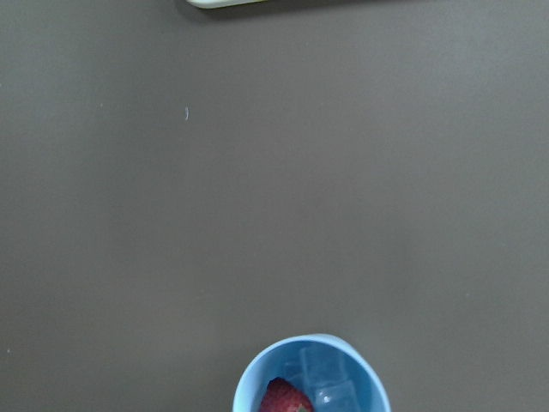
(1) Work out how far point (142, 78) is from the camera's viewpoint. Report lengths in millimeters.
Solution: Roughly 339 millimeters.
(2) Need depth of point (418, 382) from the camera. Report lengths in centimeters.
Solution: Roughly 25.9 centimeters.
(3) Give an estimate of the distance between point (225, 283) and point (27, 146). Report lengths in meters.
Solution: Roughly 0.219 meters.
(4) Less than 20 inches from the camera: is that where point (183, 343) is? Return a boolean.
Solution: True
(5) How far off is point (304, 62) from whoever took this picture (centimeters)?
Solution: Roughly 31.3 centimeters.
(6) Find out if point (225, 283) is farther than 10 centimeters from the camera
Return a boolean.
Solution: True
